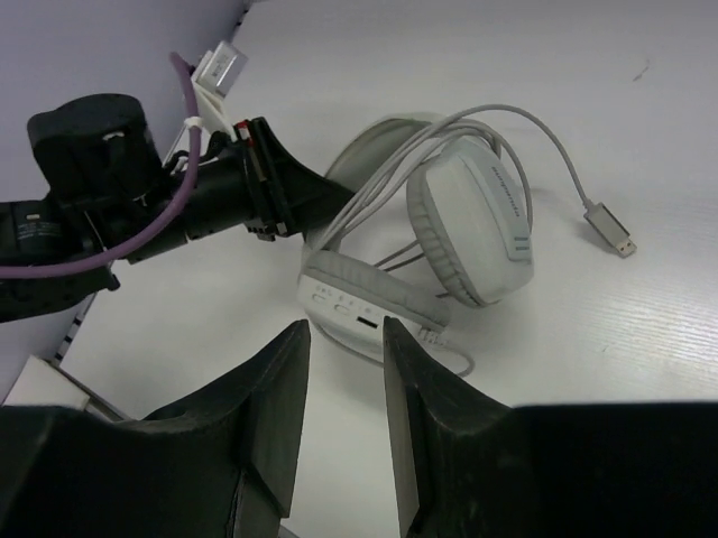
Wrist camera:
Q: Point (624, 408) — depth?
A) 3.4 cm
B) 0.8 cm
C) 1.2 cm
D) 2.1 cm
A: A) 3.4 cm
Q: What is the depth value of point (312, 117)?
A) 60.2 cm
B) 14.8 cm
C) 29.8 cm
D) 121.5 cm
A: A) 60.2 cm
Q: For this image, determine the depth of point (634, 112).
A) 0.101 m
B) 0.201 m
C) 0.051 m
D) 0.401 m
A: D) 0.401 m
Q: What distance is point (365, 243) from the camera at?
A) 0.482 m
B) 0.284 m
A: A) 0.482 m
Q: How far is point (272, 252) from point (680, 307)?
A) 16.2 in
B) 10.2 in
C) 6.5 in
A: A) 16.2 in
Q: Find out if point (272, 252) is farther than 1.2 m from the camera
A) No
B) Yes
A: A) No
